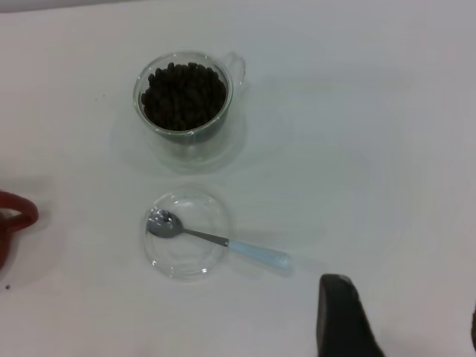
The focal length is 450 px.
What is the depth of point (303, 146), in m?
0.453
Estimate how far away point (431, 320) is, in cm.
37.8
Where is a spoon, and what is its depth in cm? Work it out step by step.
Location: (164, 224)
Endpoints: (147, 219), (289, 257)
Size in pixels = sqrt((289 - 147)^2 + (257 - 219)^2) = 147 px
Physical size: about 13.8 cm
Distance = focal length * physical size / size in pixels = 450 * 13.8 / 147 = 42.2 cm
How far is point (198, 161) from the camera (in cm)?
45.8
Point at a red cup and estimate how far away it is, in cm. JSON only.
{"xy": [10, 224], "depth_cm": 42.8}
